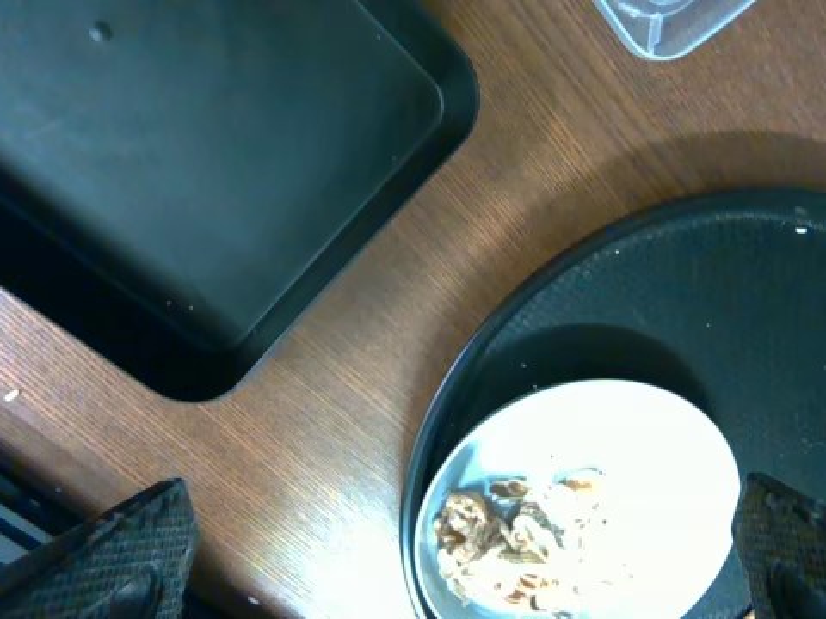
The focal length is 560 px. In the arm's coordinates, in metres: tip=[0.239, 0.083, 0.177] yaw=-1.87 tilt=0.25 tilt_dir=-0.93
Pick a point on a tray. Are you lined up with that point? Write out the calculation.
Tray: at (176, 148)
Where the gripper would land: (411, 282)
Error right in the picture ≈ -0.102 m
Error up in the picture ≈ 0.063 m
Picture right, in the arm's axes = (cos(yaw), sin(yaw)) = (cos(-1.87), sin(-1.87)) = (-0.295, -0.956)
Picture up, in the arm's axes = (-sin(yaw), cos(yaw)) = (0.956, -0.295)
Move = error right * picture right + error up * picture up = -0.102 * (-0.295, -0.956) + 0.063 * (0.956, -0.295) = (0.090, 0.079) m
Target = tip + move = (0.239, 0.083) + (0.090, 0.079) = (0.329, 0.162) m
Distance to move = sqrt(0.090^2 + 0.079^2) = 0.120 m
Lined up (within 0.02 m)? 0.120 >= 0.02, so no
